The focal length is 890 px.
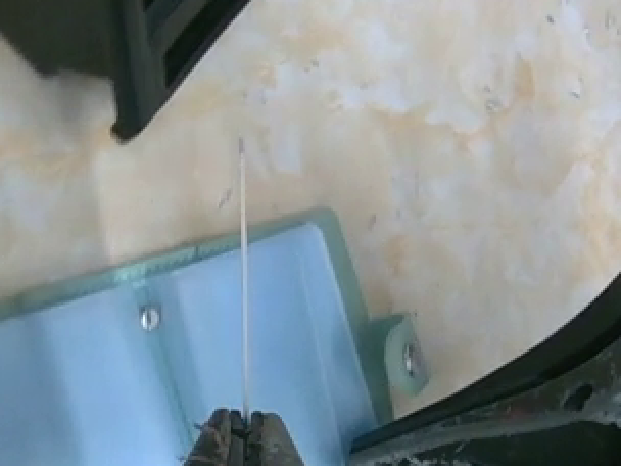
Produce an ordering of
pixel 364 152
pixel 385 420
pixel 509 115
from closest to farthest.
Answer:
1. pixel 385 420
2. pixel 364 152
3. pixel 509 115

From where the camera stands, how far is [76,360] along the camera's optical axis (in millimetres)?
229

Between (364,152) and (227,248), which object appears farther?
(364,152)

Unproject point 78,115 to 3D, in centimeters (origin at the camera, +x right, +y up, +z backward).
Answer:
(-6.6, 3.3, -25.1)

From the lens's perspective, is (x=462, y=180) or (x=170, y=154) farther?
(x=462, y=180)

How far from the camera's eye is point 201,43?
9.47 inches

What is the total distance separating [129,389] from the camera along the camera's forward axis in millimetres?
237

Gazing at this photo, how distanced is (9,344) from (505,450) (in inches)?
5.50

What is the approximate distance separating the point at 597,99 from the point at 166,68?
0.245 metres

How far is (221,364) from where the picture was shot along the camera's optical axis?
25.6 cm

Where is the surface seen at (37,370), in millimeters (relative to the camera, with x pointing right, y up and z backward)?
(-71, -36, -222)

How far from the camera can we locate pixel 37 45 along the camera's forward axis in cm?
23.4

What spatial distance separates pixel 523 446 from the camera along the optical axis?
247 millimetres

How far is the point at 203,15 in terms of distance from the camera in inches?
9.56

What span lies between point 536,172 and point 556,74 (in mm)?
49

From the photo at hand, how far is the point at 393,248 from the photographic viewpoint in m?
0.317

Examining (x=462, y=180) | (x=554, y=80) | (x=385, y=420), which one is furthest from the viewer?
(x=554, y=80)

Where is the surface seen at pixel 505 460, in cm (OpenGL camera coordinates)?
(5.5, -6.5, -25.2)

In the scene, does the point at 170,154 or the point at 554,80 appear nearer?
the point at 170,154

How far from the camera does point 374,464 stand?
0.866 feet

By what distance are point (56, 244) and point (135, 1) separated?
0.244 ft

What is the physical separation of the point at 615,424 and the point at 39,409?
0.146 metres

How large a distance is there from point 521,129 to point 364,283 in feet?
0.373
